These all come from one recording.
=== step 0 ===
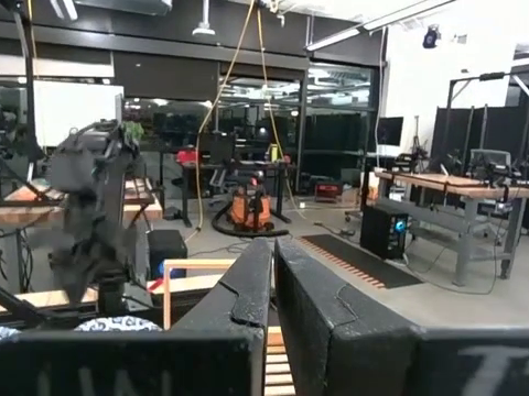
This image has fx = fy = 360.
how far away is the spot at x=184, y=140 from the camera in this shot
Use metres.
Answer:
4.29
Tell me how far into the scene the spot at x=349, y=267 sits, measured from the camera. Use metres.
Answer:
3.14
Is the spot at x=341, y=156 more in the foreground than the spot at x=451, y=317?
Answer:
no
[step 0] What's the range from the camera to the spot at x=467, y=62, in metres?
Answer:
4.58
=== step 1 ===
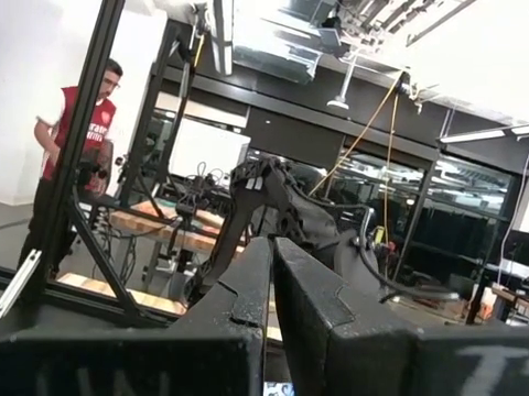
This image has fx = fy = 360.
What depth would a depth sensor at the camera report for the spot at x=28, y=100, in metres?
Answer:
3.41
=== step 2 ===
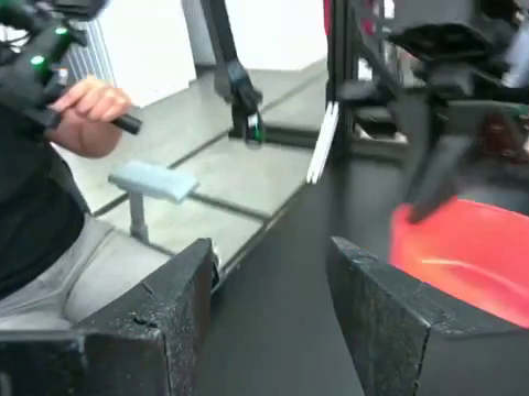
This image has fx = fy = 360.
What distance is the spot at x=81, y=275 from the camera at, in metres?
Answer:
0.70
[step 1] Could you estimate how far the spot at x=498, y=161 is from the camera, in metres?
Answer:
4.84
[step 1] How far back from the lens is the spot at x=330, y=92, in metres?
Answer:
4.47
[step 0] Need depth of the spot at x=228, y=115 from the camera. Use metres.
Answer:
4.57
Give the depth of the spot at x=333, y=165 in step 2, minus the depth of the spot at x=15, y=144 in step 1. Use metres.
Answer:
-2.72
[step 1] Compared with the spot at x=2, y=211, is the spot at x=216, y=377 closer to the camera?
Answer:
yes
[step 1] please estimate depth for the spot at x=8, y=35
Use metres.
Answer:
3.33
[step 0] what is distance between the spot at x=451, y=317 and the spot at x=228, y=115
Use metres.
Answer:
3.28
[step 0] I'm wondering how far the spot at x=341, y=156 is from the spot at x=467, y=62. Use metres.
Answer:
1.93
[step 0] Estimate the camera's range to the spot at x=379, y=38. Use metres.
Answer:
5.20
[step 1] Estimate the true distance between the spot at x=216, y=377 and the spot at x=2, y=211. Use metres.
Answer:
4.28
